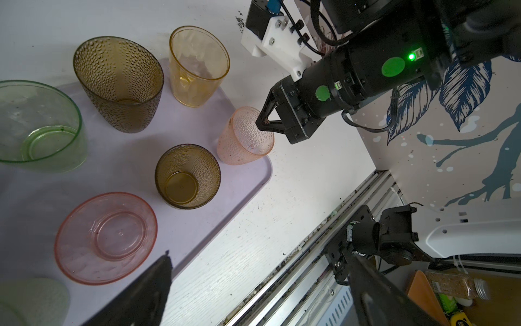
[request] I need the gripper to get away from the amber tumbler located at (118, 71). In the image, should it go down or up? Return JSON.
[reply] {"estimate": "down"}
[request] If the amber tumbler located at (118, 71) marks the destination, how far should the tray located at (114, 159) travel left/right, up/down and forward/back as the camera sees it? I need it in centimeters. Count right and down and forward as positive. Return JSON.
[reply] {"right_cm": 2, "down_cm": -10, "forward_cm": -2}
